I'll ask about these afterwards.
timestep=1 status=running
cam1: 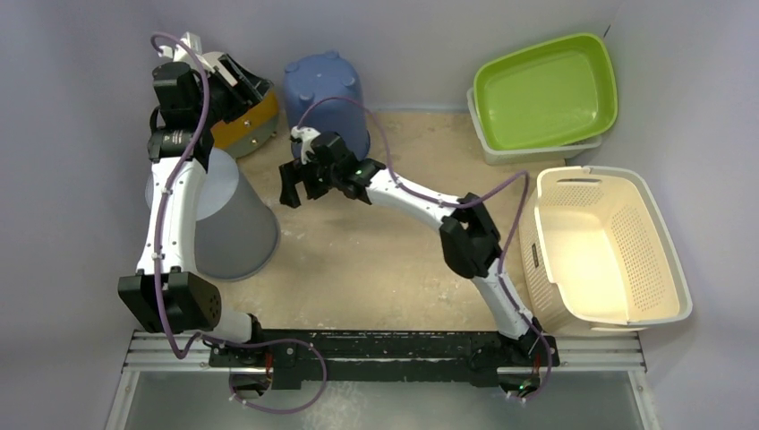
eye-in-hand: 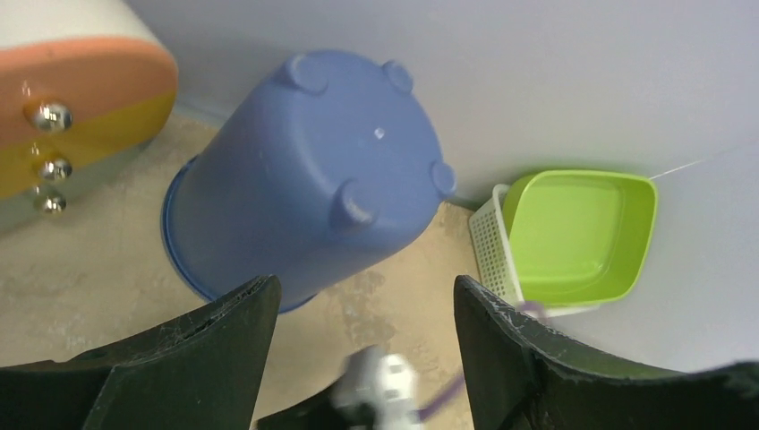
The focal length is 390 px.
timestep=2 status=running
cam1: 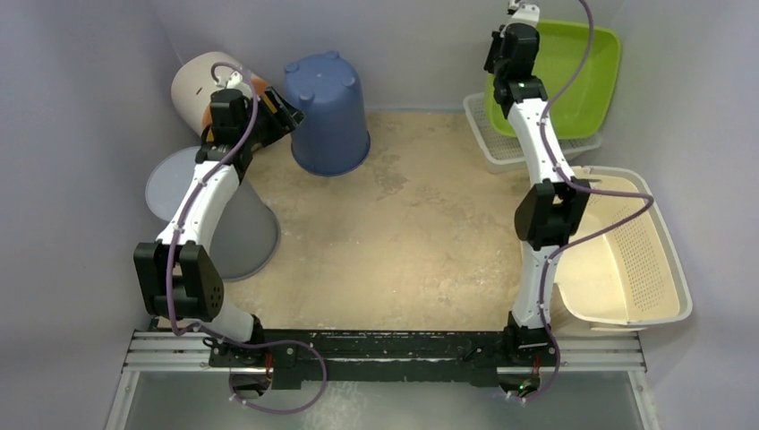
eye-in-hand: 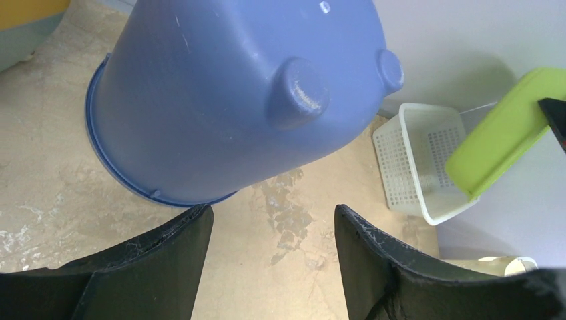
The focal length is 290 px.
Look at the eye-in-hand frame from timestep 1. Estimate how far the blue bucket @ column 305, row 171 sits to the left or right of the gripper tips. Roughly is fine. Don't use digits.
left two inches
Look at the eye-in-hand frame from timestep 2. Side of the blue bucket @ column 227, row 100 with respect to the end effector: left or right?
left
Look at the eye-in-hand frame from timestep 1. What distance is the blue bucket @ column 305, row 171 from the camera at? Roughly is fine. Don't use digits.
eleven inches
